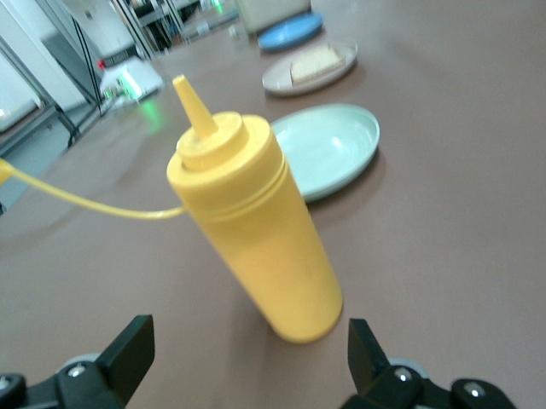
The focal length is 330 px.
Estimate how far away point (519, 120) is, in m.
0.351
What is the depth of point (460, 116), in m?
0.393
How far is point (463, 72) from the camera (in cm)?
46.6
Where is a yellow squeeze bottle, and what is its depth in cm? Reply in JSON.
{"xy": [228, 172], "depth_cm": 15.4}
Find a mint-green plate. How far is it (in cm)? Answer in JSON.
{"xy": [328, 142], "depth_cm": 44.5}
